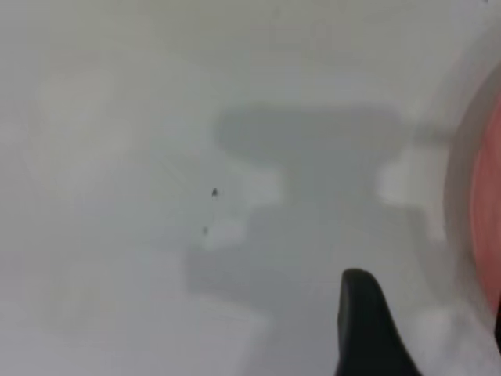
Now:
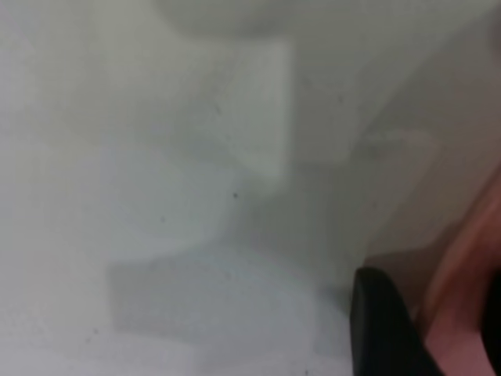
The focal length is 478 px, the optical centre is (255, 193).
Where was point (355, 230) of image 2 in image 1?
[455, 110]
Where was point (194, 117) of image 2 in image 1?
[382, 45]
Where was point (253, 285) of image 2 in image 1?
[397, 136]
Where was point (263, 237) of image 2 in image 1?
[406, 109]
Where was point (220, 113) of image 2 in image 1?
[395, 44]
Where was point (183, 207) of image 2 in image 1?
[368, 90]
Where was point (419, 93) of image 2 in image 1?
[490, 43]
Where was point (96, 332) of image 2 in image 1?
[309, 155]
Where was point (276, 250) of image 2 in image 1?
[412, 117]
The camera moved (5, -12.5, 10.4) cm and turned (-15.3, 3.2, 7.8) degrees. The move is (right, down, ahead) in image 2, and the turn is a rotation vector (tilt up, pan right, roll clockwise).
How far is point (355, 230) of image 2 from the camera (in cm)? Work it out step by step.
Match in image 1: (455, 110)
Lens distortion: small
With the camera's turn undone = (455, 110) rotated by (15.3, -3.2, -7.8) degrees = (419, -55)
Shift in y = -55 - 230 = -285 px
Pixels from centre = -55 - 193 = -248 px
Depth = (focal length * move down - pixels from centre * move ahead) / shift = (478 * (-12.5) - (-248) * 10.4) / (-285) = (-5975 - (-2579.2)) / (-285) = -3395.8 / (-285) = 11.9 cm
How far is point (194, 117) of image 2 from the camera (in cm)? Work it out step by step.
Match in image 1: (382, 45)
Lens distortion: small
With the camera's turn undone = (382, 45) rotated by (15.3, -3.2, -7.8) degrees = (336, -125)
Shift in y = -125 - 117 = -242 px
Pixels from centre = -125 - 193 = -318 px
Depth = (focal length * move down - pixels from centre * move ahead) / shift = (478 * (-12.5) - (-318) * 10.4) / (-242) = (-5975 - (-3307.2)) / (-242) = -2667.8 / (-242) = 11.0 cm
